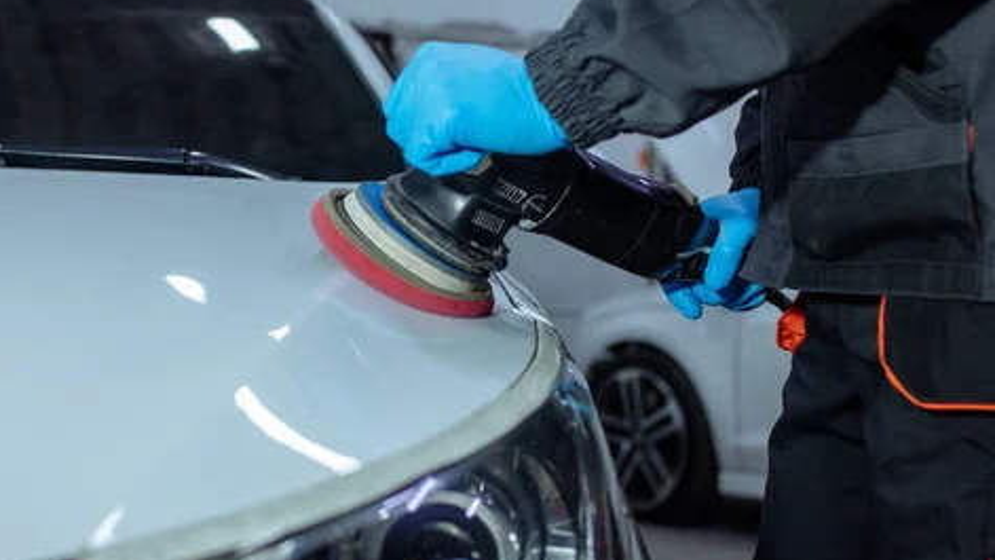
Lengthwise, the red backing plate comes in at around 0.4 feet.
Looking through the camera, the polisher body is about 4.0 feet away.
